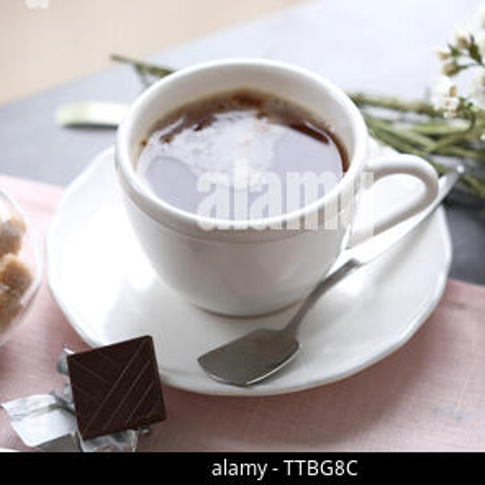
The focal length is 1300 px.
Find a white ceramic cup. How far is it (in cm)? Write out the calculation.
Location: (261, 243)
Opposite edges: (130, 217), (435, 174)
Apparent size = sqrt((435 - 130)**2 + (217 - 174)**2) = 308 px
Real size ~ 11.1 cm
Depth = focal length * real size / apparent size = 1300 * 11.1 / 308 = 46.9 cm
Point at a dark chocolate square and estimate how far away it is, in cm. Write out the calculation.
Location: (117, 387)
Opposite edges: (79, 431), (153, 341)
Apparent size = sqrt((153 - 79)**2 + (431 - 341)**2) = 117 px
Real size ~ 4.0 cm
Depth = focal length * real size / apparent size = 1300 * 4.0 / 117 = 44.4 cm
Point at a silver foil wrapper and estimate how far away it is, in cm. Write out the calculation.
Location: (61, 423)
Opposite edges: (4, 403), (135, 451)
Apparent size = sqrt((135 - 4)**2 + (451 - 403)**2) = 140 px
Real size ~ 4.9 cm
Depth = focal length * real size / apparent size = 1300 * 4.9 / 140 = 45.5 cm
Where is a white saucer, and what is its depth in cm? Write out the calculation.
Location: (185, 330)
Opposite edges: (48, 274), (428, 313)
Apparent size = sqrt((428 - 48)**2 + (313 - 274)**2) = 382 px
Real size ~ 14.6 cm
Depth = focal length * real size / apparent size = 1300 * 14.6 / 382 = 49.7 cm
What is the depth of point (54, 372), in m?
0.483
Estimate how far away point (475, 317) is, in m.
0.509
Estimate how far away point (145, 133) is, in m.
0.489
